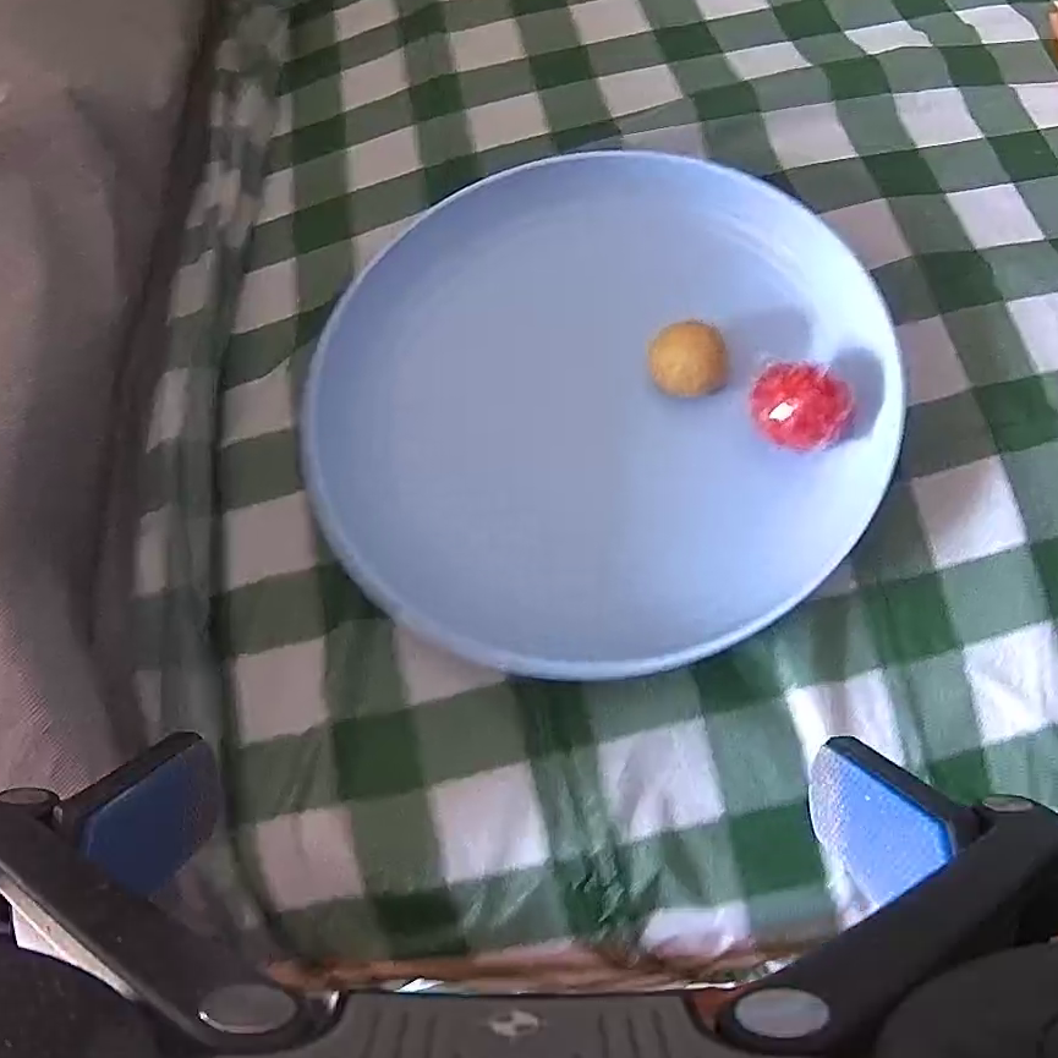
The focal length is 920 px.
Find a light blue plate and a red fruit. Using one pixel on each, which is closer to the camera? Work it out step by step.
Light blue plate: at (497, 491), depth ≈ 30.1 cm
Red fruit: at (801, 405), depth ≈ 27.2 cm
Compare the depths: 27.2 < 30.1
Closer to the camera: red fruit
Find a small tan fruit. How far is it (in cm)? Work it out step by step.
Pixel: (685, 358)
Opposite edges: (648, 364), (725, 354)
Size in pixels = sqrt((725 - 648)^2 + (364 - 354)^2) = 78 px
Physical size ≈ 2.5 cm
Depth = focal length * physical size / size in pixels = 920 * 2.5 / 78 = 29.5 cm
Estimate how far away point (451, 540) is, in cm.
29.5
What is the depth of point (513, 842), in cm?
26.5
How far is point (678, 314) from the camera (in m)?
0.31
